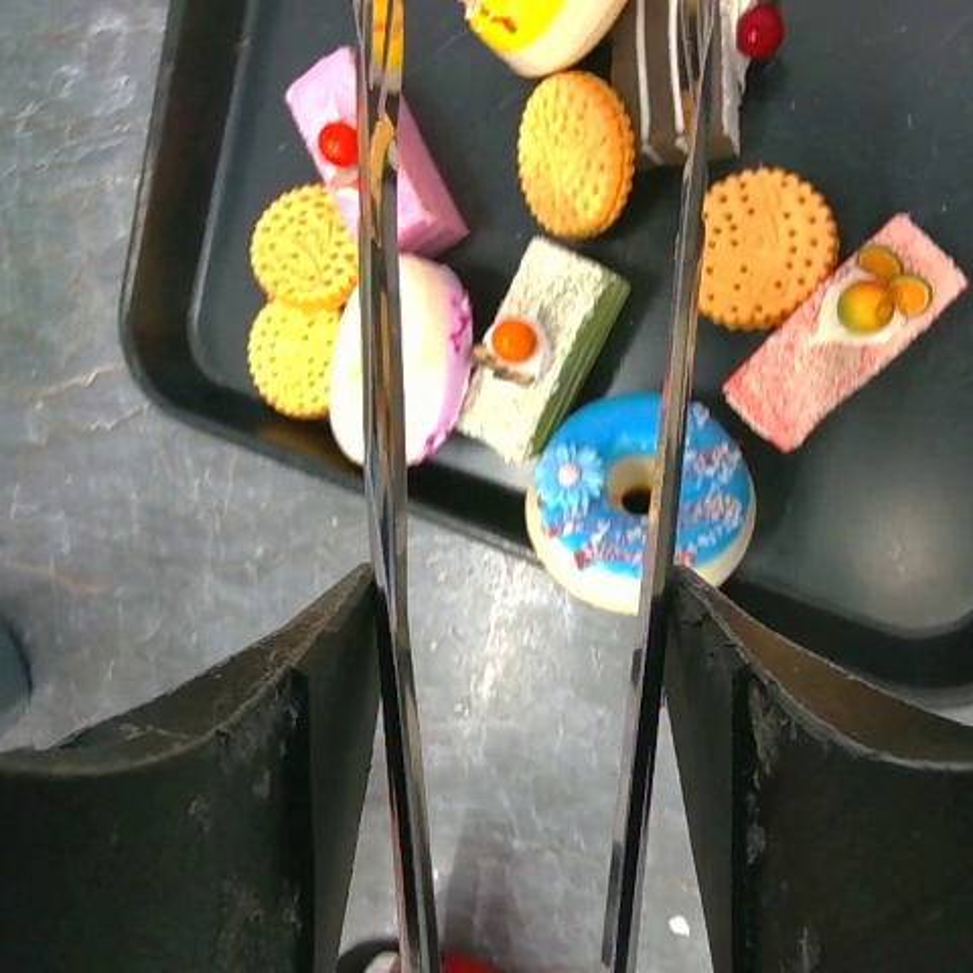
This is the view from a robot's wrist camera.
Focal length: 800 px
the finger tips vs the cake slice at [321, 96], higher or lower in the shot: lower
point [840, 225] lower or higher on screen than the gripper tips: higher
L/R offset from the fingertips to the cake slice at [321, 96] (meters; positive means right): -0.065
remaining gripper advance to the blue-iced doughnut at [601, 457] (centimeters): 7.6
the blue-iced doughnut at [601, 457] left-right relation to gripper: right
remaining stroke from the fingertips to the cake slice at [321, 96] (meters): 0.183
